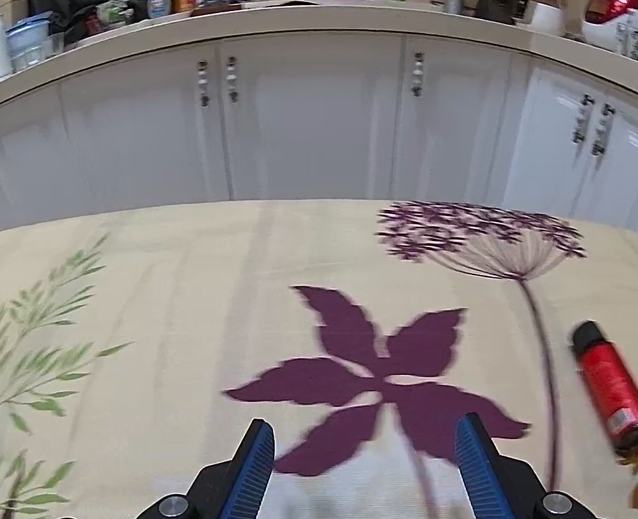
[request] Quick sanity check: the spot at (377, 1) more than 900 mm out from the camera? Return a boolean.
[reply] True
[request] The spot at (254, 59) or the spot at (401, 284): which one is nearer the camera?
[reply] spot at (401, 284)
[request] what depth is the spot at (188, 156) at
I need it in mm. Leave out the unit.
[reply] 987
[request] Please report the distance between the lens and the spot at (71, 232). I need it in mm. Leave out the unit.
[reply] 322
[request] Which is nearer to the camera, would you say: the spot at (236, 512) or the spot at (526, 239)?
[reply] spot at (236, 512)
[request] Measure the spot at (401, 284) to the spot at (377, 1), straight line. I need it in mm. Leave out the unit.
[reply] 1433
